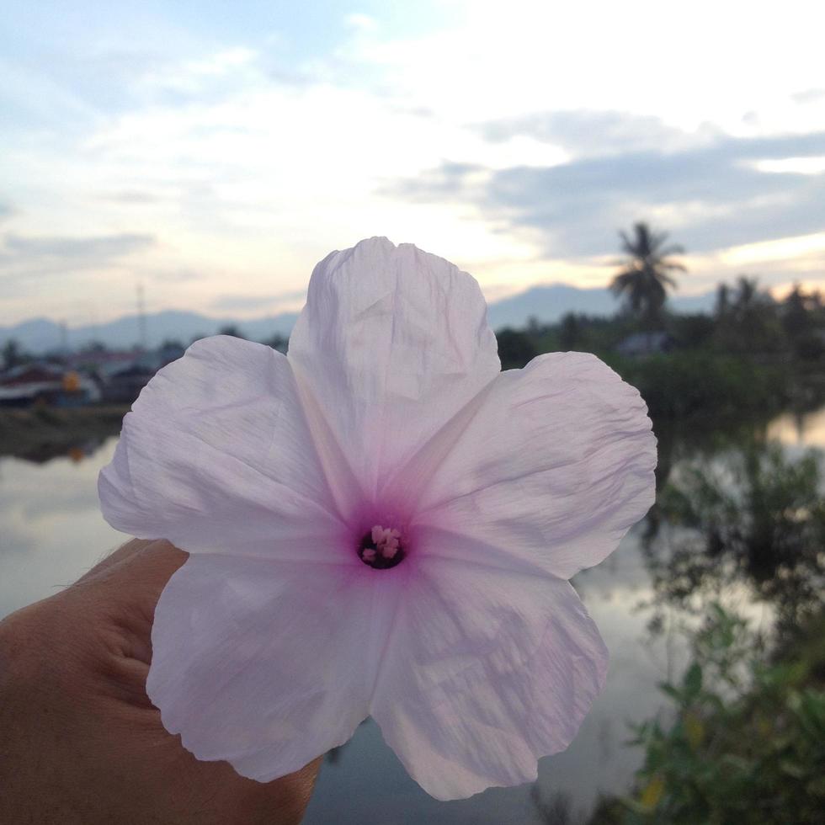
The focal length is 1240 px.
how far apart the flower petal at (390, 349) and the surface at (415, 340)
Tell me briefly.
Straight line: 0.005m.
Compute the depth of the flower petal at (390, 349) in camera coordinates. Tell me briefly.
I'd estimate 0.239m.
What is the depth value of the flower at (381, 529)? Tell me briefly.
Estimated at 0.244m.
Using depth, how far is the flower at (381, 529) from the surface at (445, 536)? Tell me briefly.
Looks like 0.013m.
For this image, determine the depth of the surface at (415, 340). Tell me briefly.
Roughly 0.239m from the viewpoint.
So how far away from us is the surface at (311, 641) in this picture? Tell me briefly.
That's 0.228m.
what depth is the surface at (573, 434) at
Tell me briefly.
I'd say 0.237m.
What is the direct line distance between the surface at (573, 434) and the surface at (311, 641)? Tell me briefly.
roughly 0.063m
